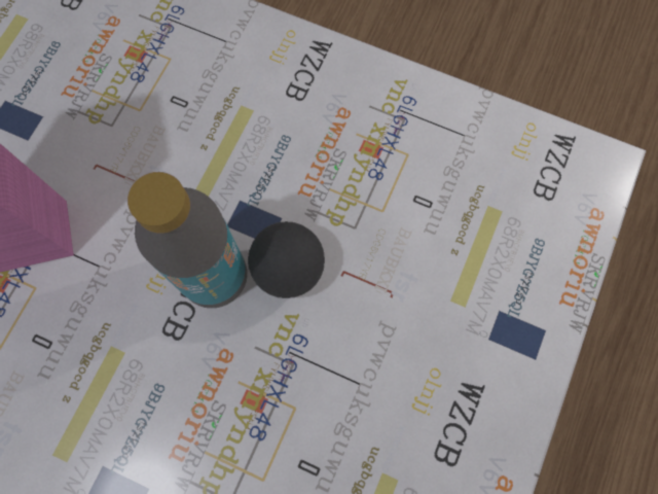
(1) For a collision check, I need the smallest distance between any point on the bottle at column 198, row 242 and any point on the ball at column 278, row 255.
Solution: 4 mm
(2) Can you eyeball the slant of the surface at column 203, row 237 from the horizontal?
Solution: 68 deg
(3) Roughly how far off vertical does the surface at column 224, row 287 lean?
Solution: 0 deg
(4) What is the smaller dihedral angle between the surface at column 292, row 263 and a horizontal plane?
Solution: 24 deg
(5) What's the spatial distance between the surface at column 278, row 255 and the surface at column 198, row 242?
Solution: 86 mm
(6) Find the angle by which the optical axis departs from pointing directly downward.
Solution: 16 deg
